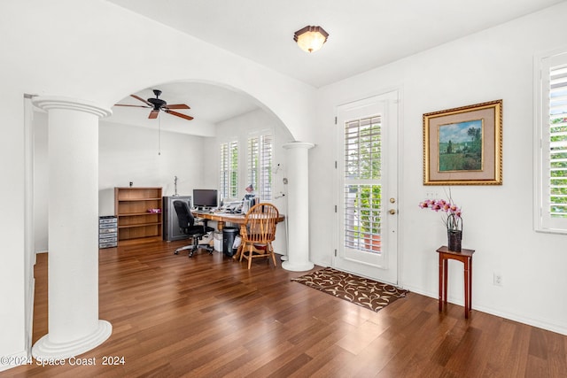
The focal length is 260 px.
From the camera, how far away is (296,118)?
3.84 meters

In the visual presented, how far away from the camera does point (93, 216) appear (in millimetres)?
2096

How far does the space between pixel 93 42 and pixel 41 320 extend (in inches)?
97.2

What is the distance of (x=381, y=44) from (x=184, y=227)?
420cm

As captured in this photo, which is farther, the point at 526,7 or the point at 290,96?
the point at 290,96

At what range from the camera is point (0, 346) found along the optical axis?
1.76 m

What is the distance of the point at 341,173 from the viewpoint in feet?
12.4

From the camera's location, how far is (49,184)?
6.34ft

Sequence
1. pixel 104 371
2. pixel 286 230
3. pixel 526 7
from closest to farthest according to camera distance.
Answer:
pixel 104 371 < pixel 526 7 < pixel 286 230

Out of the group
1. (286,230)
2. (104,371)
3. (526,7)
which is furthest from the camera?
(286,230)

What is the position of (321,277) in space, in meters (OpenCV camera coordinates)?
(0.51, 1.20, 3.53)

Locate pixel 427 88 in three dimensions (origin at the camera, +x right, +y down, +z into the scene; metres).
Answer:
(1.65, -1.14, 2.98)

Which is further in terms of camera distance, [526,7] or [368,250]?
[368,250]

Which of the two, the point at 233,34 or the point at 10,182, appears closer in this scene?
the point at 10,182

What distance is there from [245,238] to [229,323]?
1.81 meters

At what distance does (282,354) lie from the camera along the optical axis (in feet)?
6.28

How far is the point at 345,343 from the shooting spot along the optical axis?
2045 millimetres

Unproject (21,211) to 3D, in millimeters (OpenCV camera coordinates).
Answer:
(-1826, 154, 1818)

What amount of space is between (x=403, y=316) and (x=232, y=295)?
1.78 m

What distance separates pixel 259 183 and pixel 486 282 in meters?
3.83

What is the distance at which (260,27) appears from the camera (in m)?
2.57

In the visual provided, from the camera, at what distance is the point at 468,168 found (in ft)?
8.84

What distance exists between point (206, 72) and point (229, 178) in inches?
139
